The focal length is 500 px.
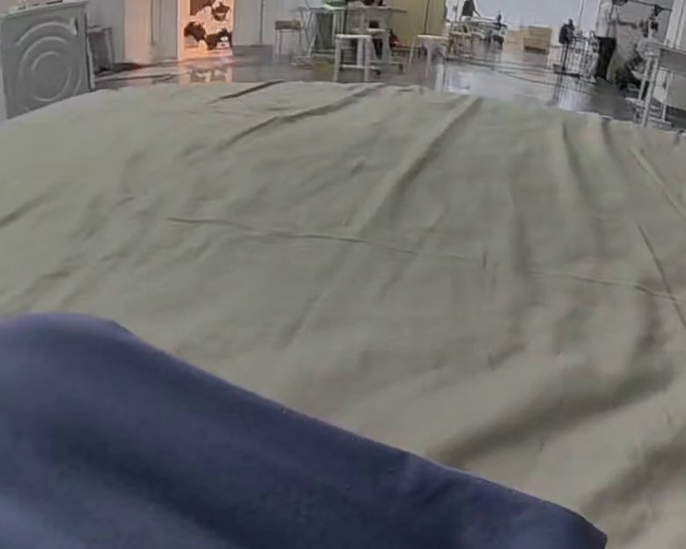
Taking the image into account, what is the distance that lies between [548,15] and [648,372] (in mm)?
7342

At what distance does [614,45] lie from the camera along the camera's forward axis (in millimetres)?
5737

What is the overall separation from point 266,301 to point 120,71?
7859 millimetres

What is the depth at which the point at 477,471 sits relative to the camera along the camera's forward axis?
0.517 ft

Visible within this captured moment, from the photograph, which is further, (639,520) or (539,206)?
(539,206)

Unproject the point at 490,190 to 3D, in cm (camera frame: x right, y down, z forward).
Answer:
(12.1, -7.4, 41.0)

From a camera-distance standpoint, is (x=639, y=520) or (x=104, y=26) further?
(x=104, y=26)

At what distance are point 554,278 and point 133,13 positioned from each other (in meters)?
8.129

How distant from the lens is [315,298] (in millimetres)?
260

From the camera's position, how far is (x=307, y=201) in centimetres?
38.3

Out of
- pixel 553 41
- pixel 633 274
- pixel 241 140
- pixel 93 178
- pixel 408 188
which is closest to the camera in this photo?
pixel 633 274

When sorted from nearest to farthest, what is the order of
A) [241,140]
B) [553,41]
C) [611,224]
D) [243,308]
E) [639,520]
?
1. [639,520]
2. [243,308]
3. [611,224]
4. [241,140]
5. [553,41]

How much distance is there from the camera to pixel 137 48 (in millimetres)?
6861

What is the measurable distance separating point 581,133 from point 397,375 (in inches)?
24.24

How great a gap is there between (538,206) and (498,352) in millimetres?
208

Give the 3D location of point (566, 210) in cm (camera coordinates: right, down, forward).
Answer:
(17.9, -5.7, 38.0)

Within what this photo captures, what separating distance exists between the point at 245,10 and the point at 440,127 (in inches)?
287.67

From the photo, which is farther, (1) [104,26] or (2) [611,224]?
(1) [104,26]

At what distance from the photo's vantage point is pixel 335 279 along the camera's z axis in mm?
277

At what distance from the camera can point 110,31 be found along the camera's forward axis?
6.537m

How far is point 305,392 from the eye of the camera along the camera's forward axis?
0.198 m

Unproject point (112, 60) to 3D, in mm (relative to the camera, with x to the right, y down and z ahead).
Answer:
(-3520, -3153, 6704)

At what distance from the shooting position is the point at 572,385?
0.636 ft
